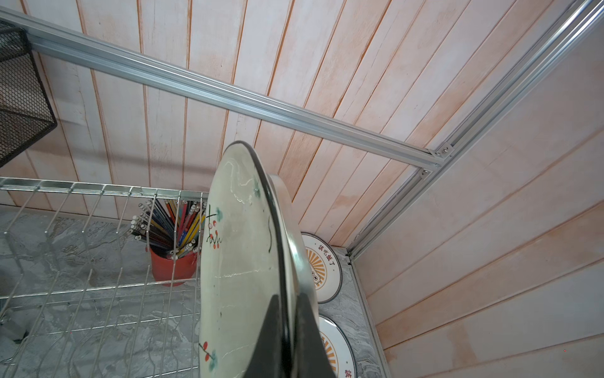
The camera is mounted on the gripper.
Prompt: Of the spot at (177, 14) and the spot at (60, 161), which lies nearer to the camera? Tell me briefly.
Response: The spot at (177, 14) is the nearer one.

Prompt: Give me the difference in range between the spot at (411, 277) and the spot at (295, 14), the first being farther. Tell me briefly.
Response: 0.222 meters more distance.

Prompt: distance from camera to the spot at (49, 87)? Tell me briefly.
Response: 0.352 meters.

Prompt: In this picture, how far from the camera is the spot at (173, 162)? Tell me briefly.
Response: Close to 0.466 meters.

Prompt: What's the range from the camera to the spot at (501, 31)? Tell me briefly.
Response: Maybe 0.354 meters.

